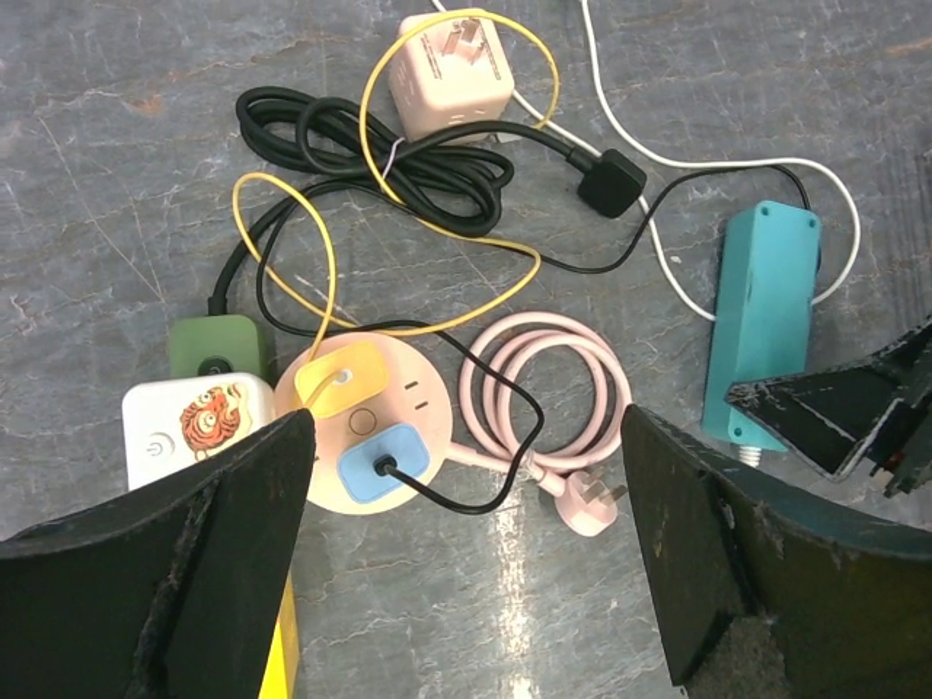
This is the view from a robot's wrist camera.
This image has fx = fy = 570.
In this image, the depth of the yellow plug @ column 357, row 364 is roughly 28 cm.
In this image, the depth of the pale blue adapter is roughly 37 cm.
Measured across, the yellow plug @ column 357, row 364 comes to 3 cm.
The physical length of the yellow plug @ column 357, row 364 comes to roughly 4 cm.
